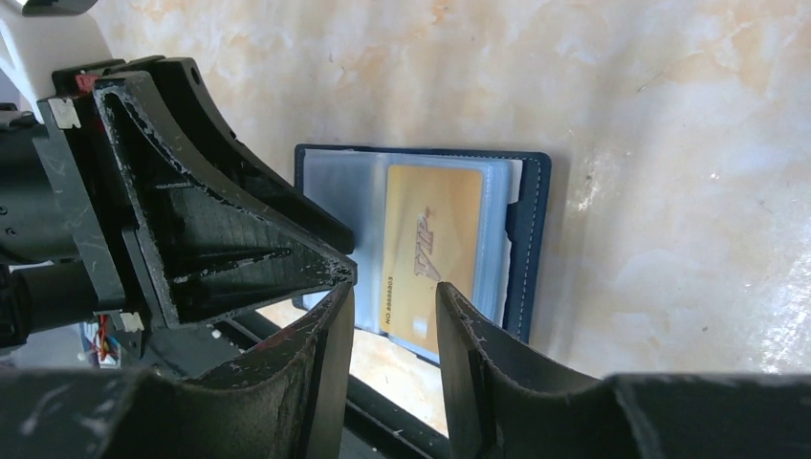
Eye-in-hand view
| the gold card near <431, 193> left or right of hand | right |
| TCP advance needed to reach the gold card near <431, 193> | 5.3 cm |
